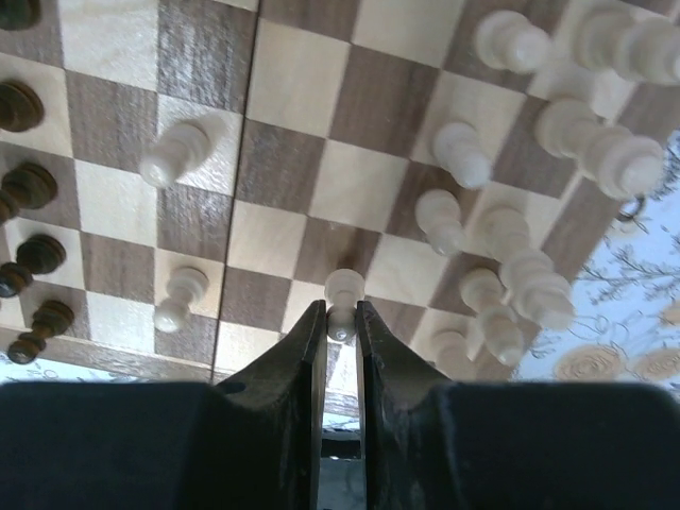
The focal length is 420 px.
nearest pick (the point at (623, 253), the point at (111, 130)) = point at (111, 130)
closer one (the point at (89, 60), the point at (236, 472)) = point at (236, 472)
sensor-to-point at (83, 147) distance (cm) = 14.6
viewer distance to the point at (135, 336) (cm) = 19.4
